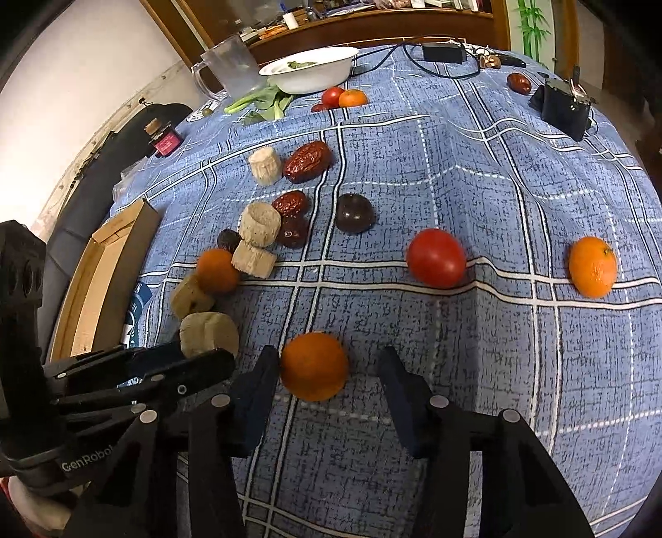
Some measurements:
How far into the scene is the surface at column 230, row 342, counting from the camera? Use cm. Return JSON.
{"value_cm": 14.4}
How far away from the viewer does the surface at column 518, row 317 sit? Use cm. Return JSON.
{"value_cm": 10.6}
Depth difference? the surface at column 224, row 109 vs. the surface at column 320, row 365. Use cm. Return JSON.
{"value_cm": 30.4}
So how far away from us is the surface at column 450, row 278 in this picture? Use cm. Return JSON.
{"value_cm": 11.4}
Between the surface at column 427, row 234 and the surface at column 224, row 109, what's the distance? Use cm. Return JSON.
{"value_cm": 53.0}
